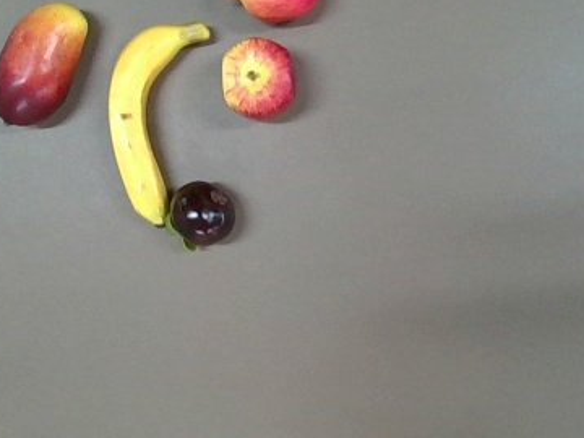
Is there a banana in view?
Yes

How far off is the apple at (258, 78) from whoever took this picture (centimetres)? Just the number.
54.1

